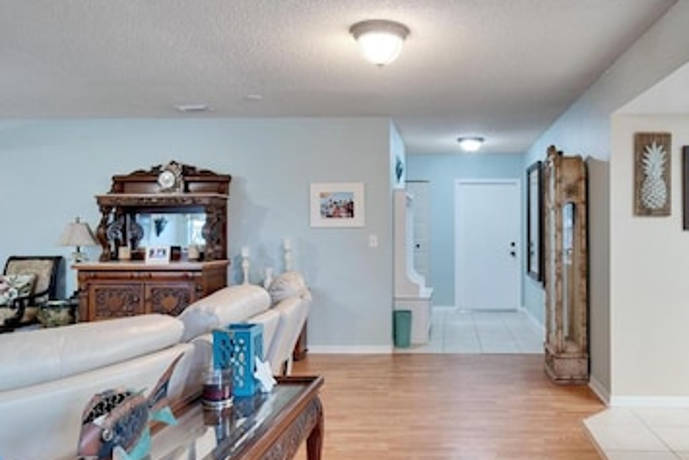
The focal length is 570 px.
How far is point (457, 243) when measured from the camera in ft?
28.5

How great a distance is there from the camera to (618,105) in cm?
361

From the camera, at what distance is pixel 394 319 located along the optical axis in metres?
6.03

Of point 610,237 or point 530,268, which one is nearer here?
point 610,237

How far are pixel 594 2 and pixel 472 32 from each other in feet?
2.42

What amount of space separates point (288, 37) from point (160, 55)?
1012 mm

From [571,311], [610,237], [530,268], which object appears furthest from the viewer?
[530,268]

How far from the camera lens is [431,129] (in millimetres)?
6694

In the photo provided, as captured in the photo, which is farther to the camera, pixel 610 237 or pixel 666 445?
pixel 610 237

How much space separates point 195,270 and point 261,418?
4.02m

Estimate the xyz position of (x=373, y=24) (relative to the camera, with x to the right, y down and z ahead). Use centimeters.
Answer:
(19, -114, 330)

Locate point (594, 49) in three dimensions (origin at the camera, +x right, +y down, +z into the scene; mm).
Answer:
(1628, -1162, 3567)

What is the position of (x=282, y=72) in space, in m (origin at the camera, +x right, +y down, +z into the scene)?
(-0.41, -1.14, 4.43)

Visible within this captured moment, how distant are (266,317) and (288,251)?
3502 mm

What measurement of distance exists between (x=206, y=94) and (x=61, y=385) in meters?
4.08

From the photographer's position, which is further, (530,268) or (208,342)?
(530,268)

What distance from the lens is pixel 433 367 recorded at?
5.09 metres

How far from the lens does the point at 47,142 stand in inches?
258

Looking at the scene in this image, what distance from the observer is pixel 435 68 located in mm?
4175

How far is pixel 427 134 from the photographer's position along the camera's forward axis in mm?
7105

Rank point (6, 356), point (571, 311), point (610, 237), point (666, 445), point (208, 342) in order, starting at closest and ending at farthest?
point (6, 356)
point (208, 342)
point (666, 445)
point (610, 237)
point (571, 311)

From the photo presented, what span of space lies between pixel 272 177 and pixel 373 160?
1.06 metres

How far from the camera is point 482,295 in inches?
340
